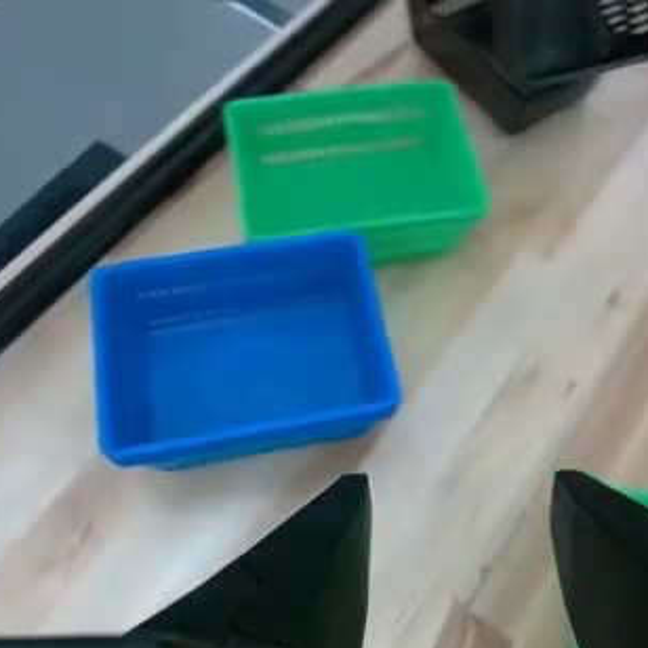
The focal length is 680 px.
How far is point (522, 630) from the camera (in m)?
0.388
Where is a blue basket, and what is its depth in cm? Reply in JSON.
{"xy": [238, 333], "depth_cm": 43.5}
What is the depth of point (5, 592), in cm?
37.5
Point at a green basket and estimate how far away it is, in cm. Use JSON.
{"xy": [356, 160], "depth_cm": 50.0}
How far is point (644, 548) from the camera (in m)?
0.076
